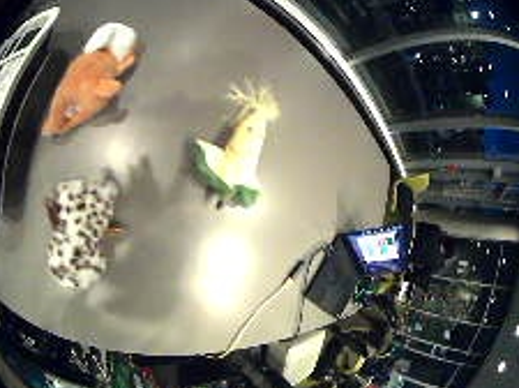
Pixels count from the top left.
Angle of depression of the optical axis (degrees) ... 56
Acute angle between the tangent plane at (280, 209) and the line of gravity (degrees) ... 90
